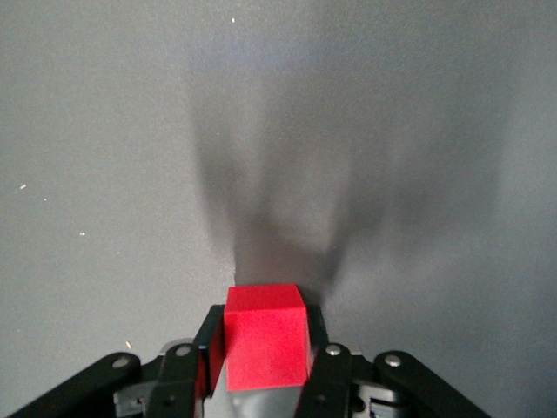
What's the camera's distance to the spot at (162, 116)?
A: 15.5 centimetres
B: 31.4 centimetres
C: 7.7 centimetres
A
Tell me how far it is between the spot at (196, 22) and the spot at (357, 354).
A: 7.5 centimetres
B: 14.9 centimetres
B
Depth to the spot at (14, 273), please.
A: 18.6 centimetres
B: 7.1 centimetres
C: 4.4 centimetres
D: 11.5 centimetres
A
